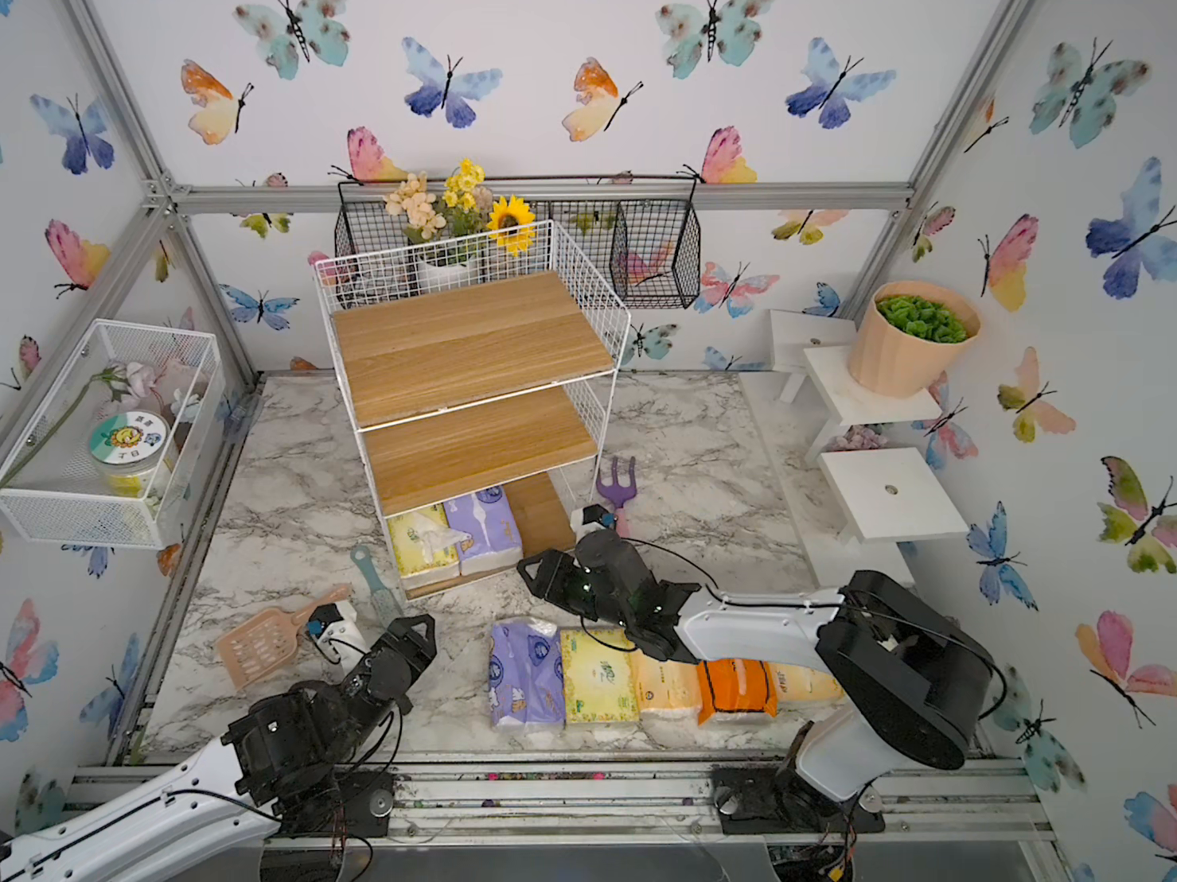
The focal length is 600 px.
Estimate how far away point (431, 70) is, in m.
0.835
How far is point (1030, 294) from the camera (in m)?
0.763
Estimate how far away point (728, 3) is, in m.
0.776
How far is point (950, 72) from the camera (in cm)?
83.1
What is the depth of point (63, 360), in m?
0.694
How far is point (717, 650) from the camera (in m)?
0.612
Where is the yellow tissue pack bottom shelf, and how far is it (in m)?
(425, 540), 0.909 m
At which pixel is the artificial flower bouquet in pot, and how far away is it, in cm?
(450, 221), 86.9 cm
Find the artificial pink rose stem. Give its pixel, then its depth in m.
(171, 386), 0.800 m
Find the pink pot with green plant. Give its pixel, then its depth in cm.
(908, 337), 79.2 cm
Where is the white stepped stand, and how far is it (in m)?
(844, 516), 0.854 m
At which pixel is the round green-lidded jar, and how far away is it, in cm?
(127, 445), 65.9 cm
